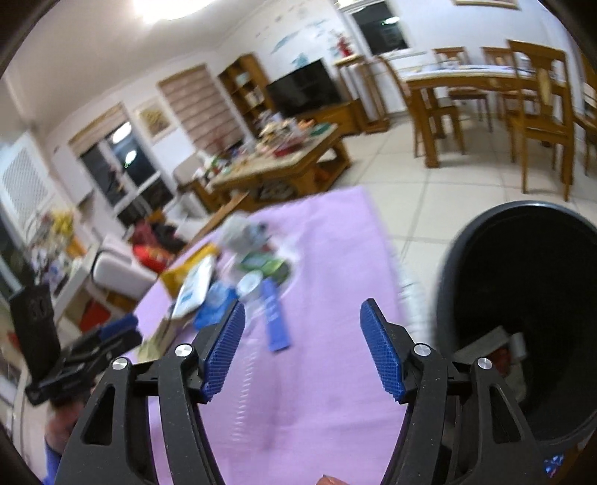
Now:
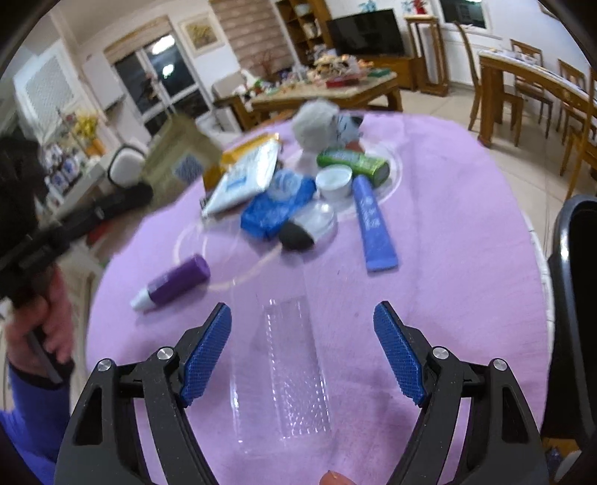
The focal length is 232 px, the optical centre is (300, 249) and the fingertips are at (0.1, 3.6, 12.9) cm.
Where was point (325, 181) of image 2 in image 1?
[245, 286]
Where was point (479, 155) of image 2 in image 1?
[366, 225]
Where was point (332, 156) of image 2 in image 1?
[249, 263]
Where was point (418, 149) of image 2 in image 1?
[316, 235]
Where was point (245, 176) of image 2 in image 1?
[191, 291]
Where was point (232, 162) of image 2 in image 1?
[185, 275]
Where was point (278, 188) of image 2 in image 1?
[213, 299]
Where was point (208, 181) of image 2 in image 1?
[172, 292]
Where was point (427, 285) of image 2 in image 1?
[308, 356]
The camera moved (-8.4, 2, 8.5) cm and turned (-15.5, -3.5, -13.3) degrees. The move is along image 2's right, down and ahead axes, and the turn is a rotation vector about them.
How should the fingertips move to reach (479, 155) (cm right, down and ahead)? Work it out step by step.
In image 1: (366, 225)
Lens distortion: too large to triangulate
Depth ≈ 18.9 cm
Right of the camera ≈ 20.6 cm
Down from the camera ≈ -10.8 cm
Offset = (right, down, depth) - fingertips = (20.6, -10.8, 18.9) - (0.1, 3.6, 12.9) = (20.5, -14.4, 6.0) cm
Between the fingers? no
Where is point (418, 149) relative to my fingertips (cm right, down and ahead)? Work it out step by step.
In image 1: (316, 235)
Lens distortion: too large to triangulate
Depth ≈ 23.1 cm
Right of the camera ≈ 14.1 cm
Down from the camera ≈ -12.0 cm
Offset = (right, down, depth) - fingertips = (14.1, -12.0, 23.1) - (0.1, 3.6, 12.9) = (14.0, -15.6, 10.2) cm
Between the fingers? no
